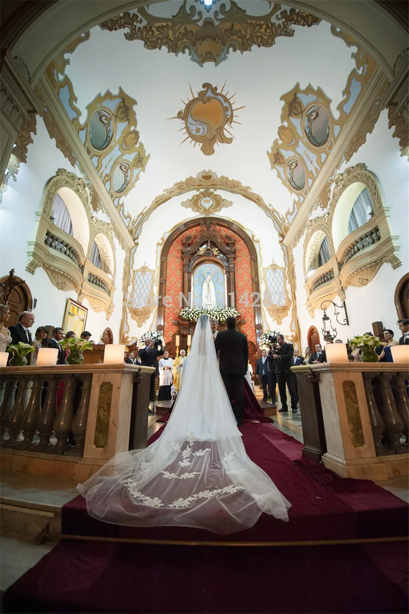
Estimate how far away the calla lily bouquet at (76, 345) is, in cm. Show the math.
Edges: (61, 344), (92, 347)
True span ≈ 33.0 cm
Span in pixels = √((92 - 61)² + (347 - 344)²) = 31 px
Focal length ≈ 260 px
Depth = focal length · true span / span in pixels = 260 · 33.0 / 31 = 276.8 cm
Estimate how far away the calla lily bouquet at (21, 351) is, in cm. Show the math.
Edges: (8, 347), (33, 350)
True span ≈ 28.5 cm
Span in pixels = √((33 - 8)² + (350 - 347)²) = 25 px
Depth = focal length · true span / span in pixels = 260 · 28.5 / 25 = 296.4 cm
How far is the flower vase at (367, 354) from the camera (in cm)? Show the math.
Edges: (359, 354), (378, 355)
True span ≈ 19.5 cm
Span in pixels = √((378 - 359)² + (355 - 354)²) = 19 px
Depth = focal length · true span / span in pixels = 260 · 19.5 / 19 = 266.8 cm
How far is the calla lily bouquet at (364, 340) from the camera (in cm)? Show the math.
Edges: (349, 341), (379, 339)
True span ≈ 30.5 cm
Span in pixels = √((379 - 349)² + (341 - 339)²) = 30 px
Depth = focal length · true span / span in pixels = 260 · 30.5 / 30 = 264.3 cm
